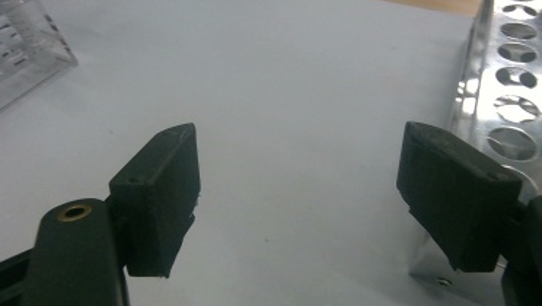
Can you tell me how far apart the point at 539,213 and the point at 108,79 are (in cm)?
32.3

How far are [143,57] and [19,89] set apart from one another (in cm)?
10.9

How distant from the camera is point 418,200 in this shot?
0.09 meters

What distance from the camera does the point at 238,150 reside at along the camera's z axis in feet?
0.76

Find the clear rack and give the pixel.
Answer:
(5, 44)

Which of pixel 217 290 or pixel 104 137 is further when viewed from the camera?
pixel 104 137

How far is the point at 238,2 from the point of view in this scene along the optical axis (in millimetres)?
374

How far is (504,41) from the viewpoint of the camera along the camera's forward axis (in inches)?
6.86

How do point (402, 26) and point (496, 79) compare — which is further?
point (402, 26)

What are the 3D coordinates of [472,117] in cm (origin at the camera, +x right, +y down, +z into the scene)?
(9.5, -1.7, 14.6)

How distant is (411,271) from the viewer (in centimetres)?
16.8

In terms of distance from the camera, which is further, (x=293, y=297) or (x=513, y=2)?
(x=513, y=2)

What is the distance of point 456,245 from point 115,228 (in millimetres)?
79

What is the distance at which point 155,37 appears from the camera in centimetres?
33.8

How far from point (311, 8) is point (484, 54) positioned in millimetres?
224

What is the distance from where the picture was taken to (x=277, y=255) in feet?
0.60

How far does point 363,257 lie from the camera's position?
0.18 metres

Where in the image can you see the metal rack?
[536, 66]

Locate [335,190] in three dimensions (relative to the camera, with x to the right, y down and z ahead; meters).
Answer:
(0.042, 0.024, 0.207)
